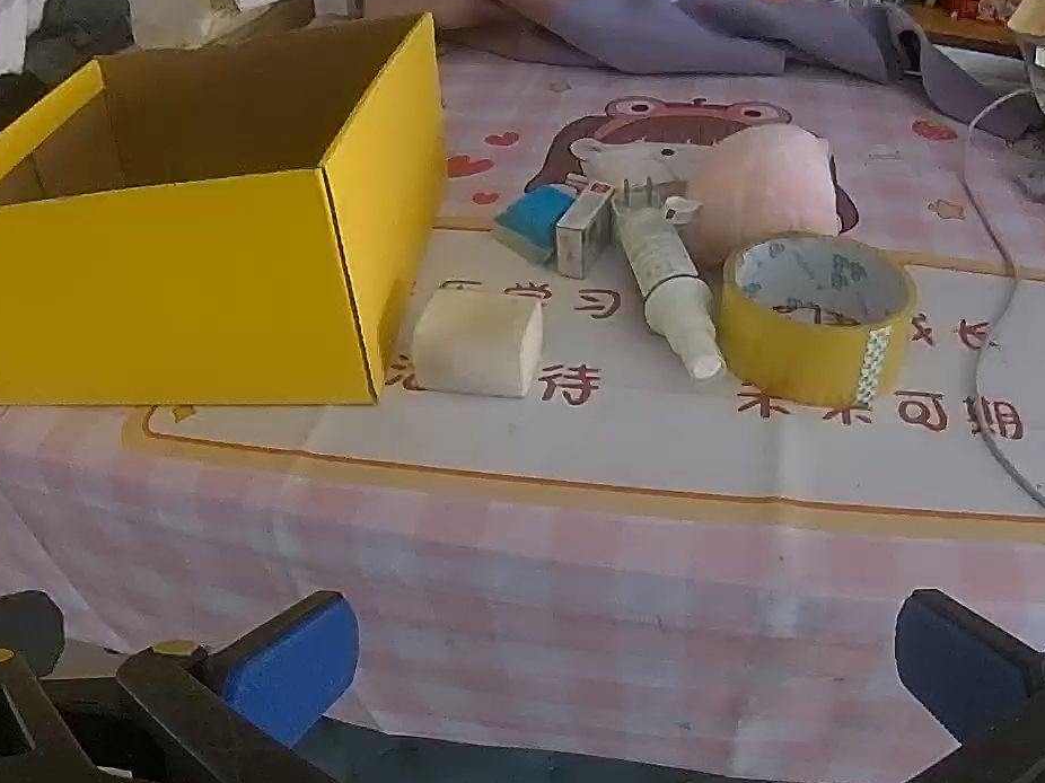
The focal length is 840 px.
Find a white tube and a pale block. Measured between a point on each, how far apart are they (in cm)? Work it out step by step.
White tube: at (666, 273), depth ≈ 38.9 cm
Pale block: at (477, 344), depth ≈ 35.9 cm
Gap across the image ≈ 9.0 cm
Depth gap = 38.9 − 35.9 = 3.0 cm
Straight-line distance = √(gap across the image² + depth gap²) = √(9.0² + 3.0²) = 9.5 cm
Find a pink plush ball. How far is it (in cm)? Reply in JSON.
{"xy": [769, 186], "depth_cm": 39.1}
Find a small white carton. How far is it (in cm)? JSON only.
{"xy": [584, 234], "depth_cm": 42.4}
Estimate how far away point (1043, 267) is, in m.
0.461
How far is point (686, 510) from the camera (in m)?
0.324
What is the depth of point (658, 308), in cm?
38.7
